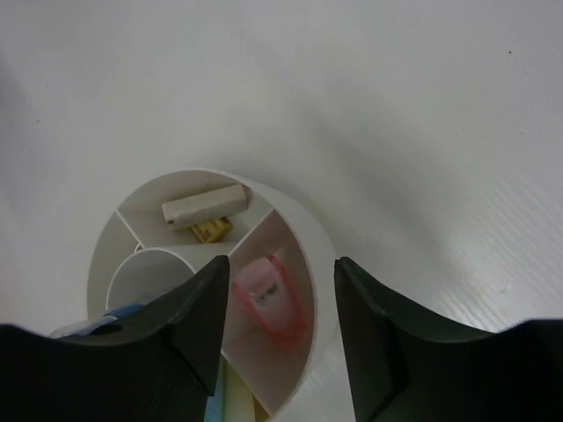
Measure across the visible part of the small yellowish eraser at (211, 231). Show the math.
True size ~ 2.6 cm
Opposite edges: (195, 236), (231, 227)
Size in the image = sqrt((231 - 195)**2 + (236 - 227)**2) = 37 px
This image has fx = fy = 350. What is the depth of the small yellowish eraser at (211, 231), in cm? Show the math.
Depth = focal length * true size / size in the image = 350 * 2.6 / 37 = 24.6 cm
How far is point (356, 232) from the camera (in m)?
0.25
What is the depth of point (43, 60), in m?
0.37
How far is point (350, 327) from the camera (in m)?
0.12
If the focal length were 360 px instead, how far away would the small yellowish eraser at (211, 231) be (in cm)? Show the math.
Depth = focal length * true size / size in the image = 360 * 2.6 / 37 = 25.3 cm
